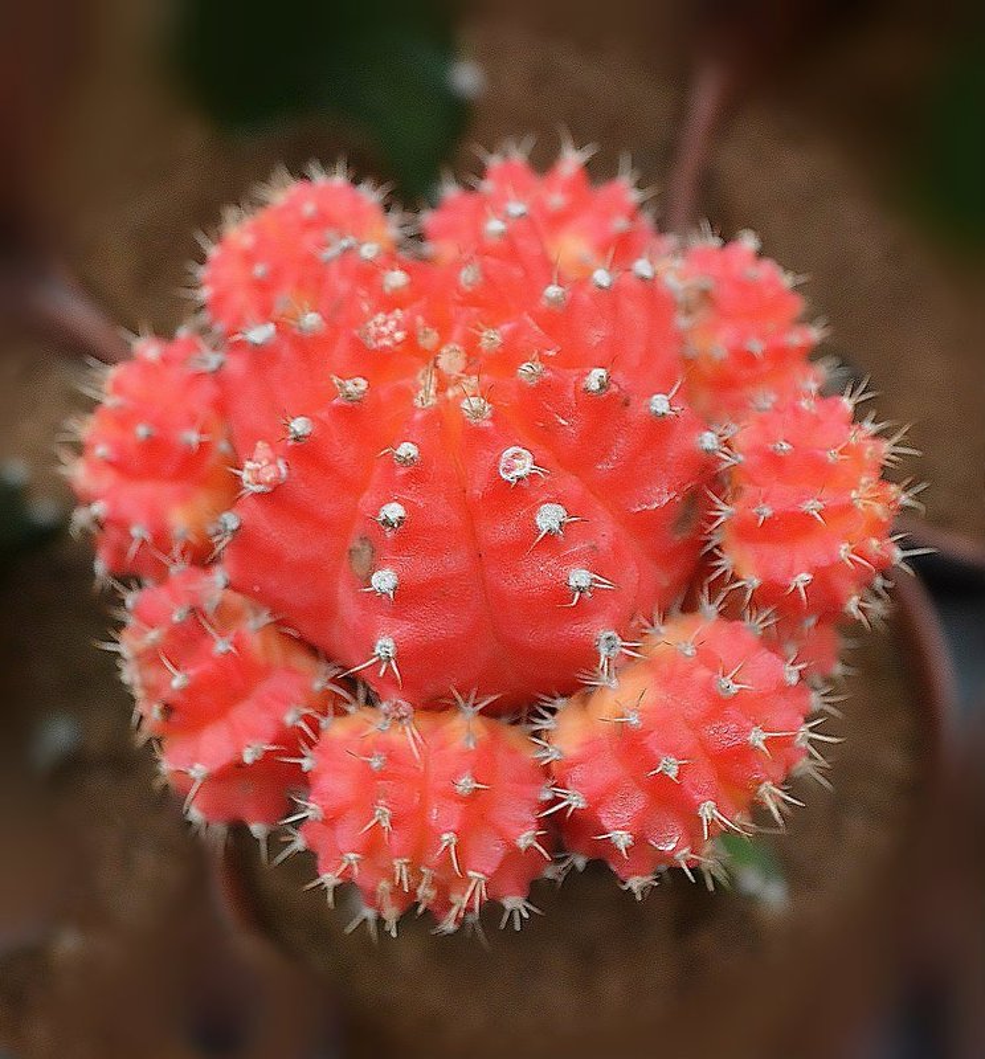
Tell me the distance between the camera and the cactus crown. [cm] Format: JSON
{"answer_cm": 8.9}
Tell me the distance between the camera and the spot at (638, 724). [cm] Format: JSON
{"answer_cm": 8.9}
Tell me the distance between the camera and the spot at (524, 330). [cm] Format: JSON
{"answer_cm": 9.3}
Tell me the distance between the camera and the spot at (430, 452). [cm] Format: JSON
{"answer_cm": 8.9}
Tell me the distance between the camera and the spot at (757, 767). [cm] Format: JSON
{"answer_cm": 9.0}
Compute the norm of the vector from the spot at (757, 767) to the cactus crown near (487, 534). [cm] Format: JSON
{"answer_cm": 2.2}
